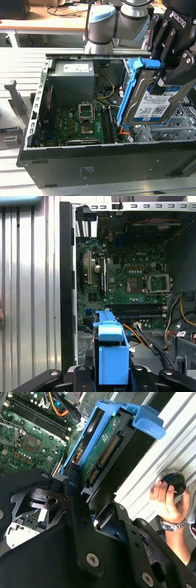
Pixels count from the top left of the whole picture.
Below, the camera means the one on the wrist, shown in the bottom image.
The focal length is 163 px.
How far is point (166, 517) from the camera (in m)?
0.472
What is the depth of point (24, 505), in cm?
10.4
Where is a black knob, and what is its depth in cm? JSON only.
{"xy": [173, 481], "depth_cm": 41.9}
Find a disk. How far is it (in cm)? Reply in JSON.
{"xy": [108, 441], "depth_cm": 11.4}
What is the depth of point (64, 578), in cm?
5.9
